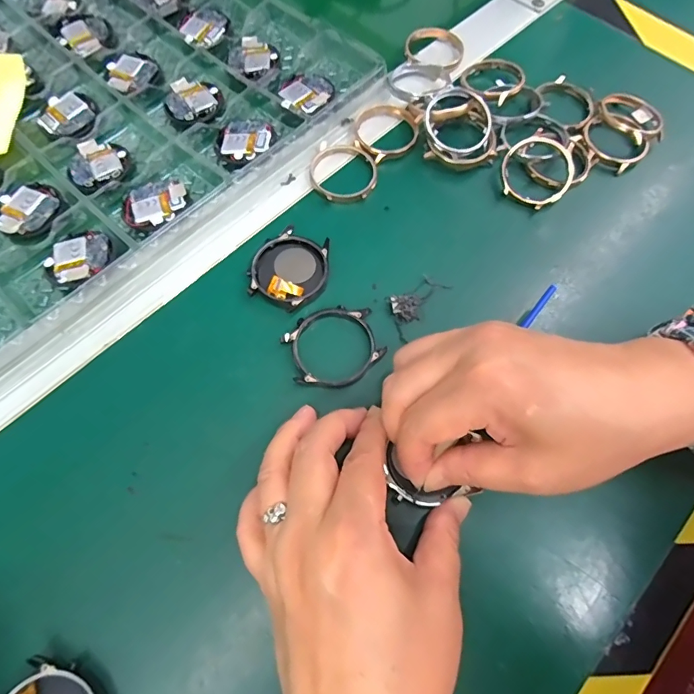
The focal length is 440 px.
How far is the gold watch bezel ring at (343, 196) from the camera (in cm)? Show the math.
Endpoints: (309, 173), (377, 173)
Real span ~ 4.6 cm
Span in pixels = 377 - 309 = 68 px
Depth = focal length * real span / span in pixels = 440 * 4.6 / 68 = 29.8 cm
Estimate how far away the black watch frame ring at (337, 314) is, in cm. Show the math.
Endpoints: (290, 347), (386, 347)
Real span ~ 5.5 cm
Span in pixels = 386 - 290 = 96 px
Depth = focal length * real span / span in pixels = 440 * 5.5 / 96 = 25.2 cm
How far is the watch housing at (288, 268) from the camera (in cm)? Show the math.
Endpoints: (290, 225), (290, 311)
Real span ~ 5.2 cm
Span in pixels = 311 - 225 = 86 px
Depth = focal length * real span / span in pixels = 440 * 5.2 / 86 = 26.6 cm
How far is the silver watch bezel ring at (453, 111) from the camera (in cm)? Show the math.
Endpoints: (458, 86), (458, 159)
Real span ~ 4.9 cm
Span in pixels = 159 - 86 = 73 px
Depth = focal length * real span / span in pixels = 440 * 4.9 / 73 = 29.5 cm
